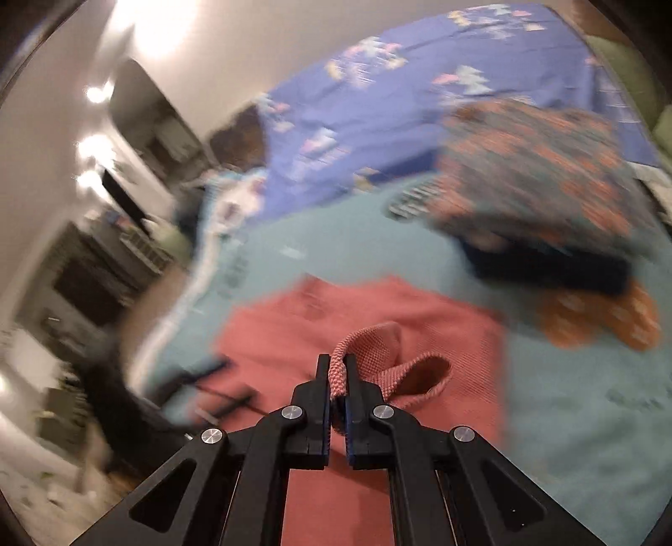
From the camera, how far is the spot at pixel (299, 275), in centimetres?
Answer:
It's 39.0 centimetres away.
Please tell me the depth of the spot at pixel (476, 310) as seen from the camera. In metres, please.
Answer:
Approximately 0.206 metres.
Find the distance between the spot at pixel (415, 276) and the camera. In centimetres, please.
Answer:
That's 27.5 centimetres.
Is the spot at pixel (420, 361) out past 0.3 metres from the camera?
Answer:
No
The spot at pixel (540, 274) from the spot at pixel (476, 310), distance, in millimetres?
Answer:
~74 millimetres
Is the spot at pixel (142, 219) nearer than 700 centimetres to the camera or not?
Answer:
Yes
